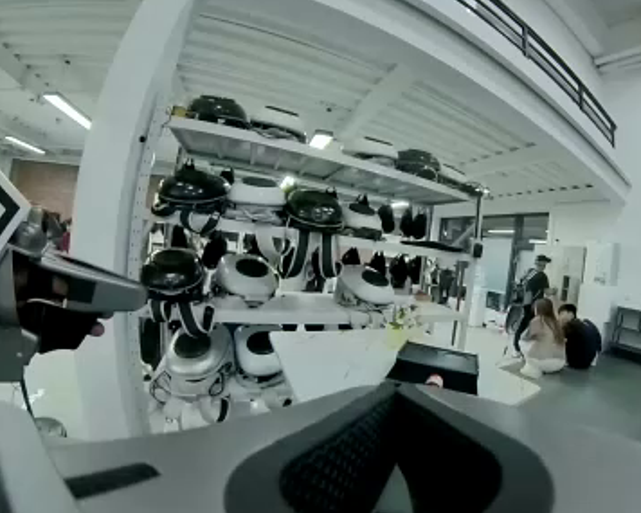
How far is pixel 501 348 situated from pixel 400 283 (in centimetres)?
280.4

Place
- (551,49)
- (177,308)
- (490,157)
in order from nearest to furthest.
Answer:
(177,308)
(551,49)
(490,157)

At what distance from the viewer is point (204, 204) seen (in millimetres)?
1365

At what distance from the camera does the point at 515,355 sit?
3205 millimetres

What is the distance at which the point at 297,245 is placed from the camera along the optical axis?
1347 mm

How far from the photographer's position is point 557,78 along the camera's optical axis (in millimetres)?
2074

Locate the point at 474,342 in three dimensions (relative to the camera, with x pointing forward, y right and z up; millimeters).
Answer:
(3952, 2524, -1502)

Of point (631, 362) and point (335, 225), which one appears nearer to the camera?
point (335, 225)

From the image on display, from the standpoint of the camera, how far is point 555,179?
320.1cm

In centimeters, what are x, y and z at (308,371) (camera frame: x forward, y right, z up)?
(77.2, -4.4, -33.3)

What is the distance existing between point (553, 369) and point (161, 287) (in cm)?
371.9

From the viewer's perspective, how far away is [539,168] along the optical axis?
3032 mm

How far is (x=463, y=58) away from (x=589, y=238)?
12.654ft

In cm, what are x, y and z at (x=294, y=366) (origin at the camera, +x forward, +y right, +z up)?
(79.6, -8.6, -32.4)

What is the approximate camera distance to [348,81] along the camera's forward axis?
2.340m

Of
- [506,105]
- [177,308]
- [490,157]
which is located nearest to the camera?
[177,308]

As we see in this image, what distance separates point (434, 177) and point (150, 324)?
7.308 ft

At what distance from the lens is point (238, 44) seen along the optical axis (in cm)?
200.6

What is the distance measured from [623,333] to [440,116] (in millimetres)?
4101

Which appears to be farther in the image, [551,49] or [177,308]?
[551,49]

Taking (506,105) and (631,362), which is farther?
(631,362)

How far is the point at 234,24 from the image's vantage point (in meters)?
1.769

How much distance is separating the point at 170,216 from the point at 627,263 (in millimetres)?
5195
